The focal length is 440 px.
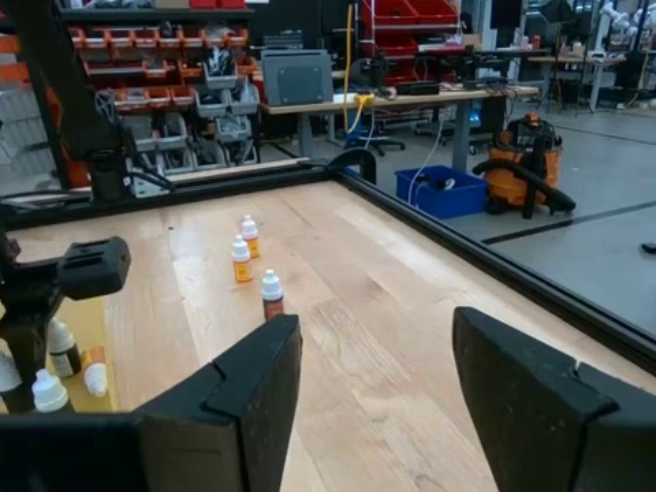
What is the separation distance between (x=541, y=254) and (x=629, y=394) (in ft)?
7.882

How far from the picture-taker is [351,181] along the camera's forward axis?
0.750 meters

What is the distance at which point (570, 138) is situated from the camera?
14.617 feet

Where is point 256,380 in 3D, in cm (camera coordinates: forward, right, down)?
(6.7, -1.1, 2.0)

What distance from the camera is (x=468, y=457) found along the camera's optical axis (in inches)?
10.03

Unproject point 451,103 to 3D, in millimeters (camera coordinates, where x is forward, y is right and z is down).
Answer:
(2641, 742, -856)

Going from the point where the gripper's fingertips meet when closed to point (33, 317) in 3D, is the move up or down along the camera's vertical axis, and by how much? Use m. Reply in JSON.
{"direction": "down", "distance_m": 0.025}

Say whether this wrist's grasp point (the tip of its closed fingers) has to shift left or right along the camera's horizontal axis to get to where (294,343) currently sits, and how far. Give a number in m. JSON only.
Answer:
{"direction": "left", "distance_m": 0.019}

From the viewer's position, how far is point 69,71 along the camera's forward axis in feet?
1.752

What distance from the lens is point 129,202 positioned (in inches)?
26.74

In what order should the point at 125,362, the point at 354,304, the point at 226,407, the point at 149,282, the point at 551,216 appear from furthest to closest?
the point at 551,216, the point at 149,282, the point at 354,304, the point at 125,362, the point at 226,407

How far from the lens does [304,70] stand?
2.238 meters

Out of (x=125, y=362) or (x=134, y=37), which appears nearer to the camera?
(x=125, y=362)

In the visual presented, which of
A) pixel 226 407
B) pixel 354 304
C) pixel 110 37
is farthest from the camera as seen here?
pixel 110 37

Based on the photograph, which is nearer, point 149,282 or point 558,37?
point 149,282

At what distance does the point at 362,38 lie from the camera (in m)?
3.941

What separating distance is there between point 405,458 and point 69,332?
0.815 feet

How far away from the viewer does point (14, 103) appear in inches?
99.12

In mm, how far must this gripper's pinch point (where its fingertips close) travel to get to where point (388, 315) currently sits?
295

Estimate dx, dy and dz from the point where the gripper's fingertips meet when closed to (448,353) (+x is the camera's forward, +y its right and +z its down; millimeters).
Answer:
(236, 83, 65)

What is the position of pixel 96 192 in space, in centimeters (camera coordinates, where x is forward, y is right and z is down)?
(66.0, -34.3, -8.0)

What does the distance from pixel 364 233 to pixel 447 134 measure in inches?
142.98

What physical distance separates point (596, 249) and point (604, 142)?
2605 millimetres

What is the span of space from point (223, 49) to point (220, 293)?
201.2 cm

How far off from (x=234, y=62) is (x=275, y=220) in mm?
1832

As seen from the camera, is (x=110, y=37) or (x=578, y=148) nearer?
(x=110, y=37)

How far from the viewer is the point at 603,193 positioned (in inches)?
116.85
